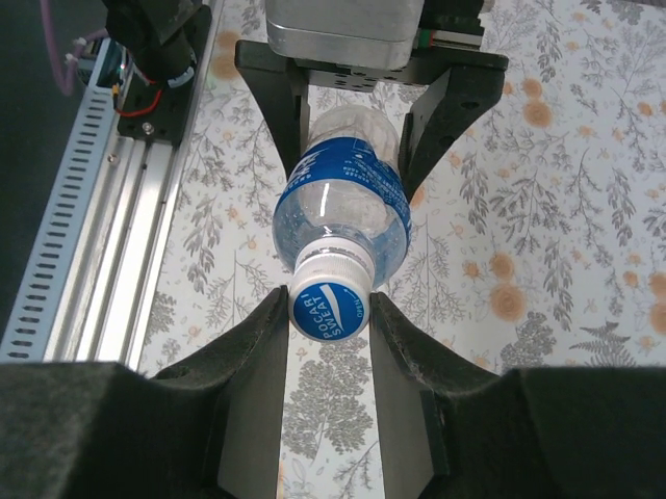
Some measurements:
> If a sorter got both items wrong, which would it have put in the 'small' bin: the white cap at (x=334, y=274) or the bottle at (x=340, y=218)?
the bottle
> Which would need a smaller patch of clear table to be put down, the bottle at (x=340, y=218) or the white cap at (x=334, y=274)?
the white cap
